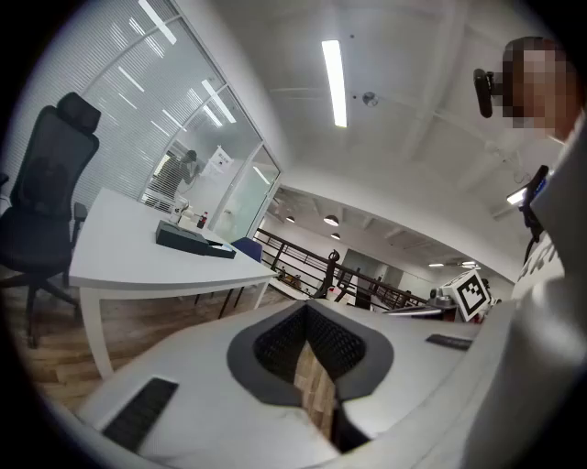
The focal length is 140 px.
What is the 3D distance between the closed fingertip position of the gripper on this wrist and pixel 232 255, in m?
0.716

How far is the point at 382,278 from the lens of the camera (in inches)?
162.24

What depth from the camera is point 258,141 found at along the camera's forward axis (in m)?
1.709

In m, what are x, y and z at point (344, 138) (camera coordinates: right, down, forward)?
(0.900, -1.855, 2.339)

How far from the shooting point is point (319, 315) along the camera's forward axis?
3.42 inches

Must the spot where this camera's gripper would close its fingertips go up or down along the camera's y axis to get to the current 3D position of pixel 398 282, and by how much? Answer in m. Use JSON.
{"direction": "down", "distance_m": 1.635}

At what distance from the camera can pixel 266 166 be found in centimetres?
216.1

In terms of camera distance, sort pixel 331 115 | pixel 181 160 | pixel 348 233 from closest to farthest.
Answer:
pixel 181 160, pixel 331 115, pixel 348 233

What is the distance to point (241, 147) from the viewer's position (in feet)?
4.960

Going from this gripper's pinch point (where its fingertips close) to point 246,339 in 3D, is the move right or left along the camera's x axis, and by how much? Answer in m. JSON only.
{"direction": "left", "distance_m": 0.033}

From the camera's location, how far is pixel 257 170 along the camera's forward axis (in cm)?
201.3

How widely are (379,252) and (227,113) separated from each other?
16.769 feet

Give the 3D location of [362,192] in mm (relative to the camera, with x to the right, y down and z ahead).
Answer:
(1242, -776, 2483)

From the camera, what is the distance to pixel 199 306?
1094mm

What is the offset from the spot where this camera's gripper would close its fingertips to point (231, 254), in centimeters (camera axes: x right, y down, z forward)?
(-37.6, 6.5, 60.0)

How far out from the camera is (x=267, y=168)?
2205 millimetres

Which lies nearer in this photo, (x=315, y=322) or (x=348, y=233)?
(x=315, y=322)

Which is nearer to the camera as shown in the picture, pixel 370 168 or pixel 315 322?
pixel 315 322

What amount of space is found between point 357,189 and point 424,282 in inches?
167.51

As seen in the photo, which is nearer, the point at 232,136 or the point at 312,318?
the point at 312,318

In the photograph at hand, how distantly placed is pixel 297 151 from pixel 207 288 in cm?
310.7

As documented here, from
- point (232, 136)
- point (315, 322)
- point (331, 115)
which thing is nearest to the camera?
point (315, 322)

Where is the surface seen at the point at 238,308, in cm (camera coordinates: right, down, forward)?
(-72.8, 91.2, 146.4)

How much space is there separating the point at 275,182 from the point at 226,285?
7.854ft

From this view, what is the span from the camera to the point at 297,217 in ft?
16.426

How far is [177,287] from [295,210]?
4880 millimetres

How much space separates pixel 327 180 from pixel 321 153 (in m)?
0.762
